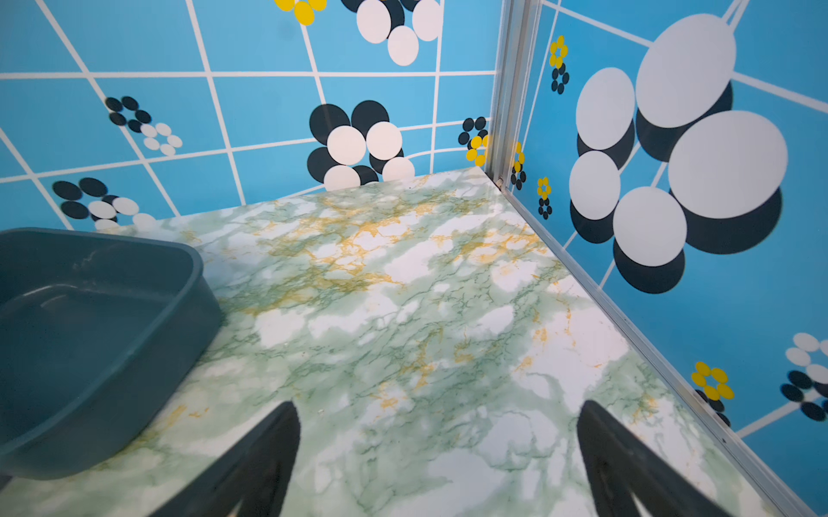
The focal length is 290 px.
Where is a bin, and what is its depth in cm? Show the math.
Location: (179, 322)
Edges: (111, 235), (111, 456)
Size in pixels = 456 − 235 = 221 px
Real size ≈ 17.3 cm
Depth = focal length × real size ÷ size in pixels = 290 × 17.3 ÷ 221 = 22.7 cm
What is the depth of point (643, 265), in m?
0.315
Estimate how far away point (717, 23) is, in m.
0.224
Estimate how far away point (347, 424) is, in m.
0.218
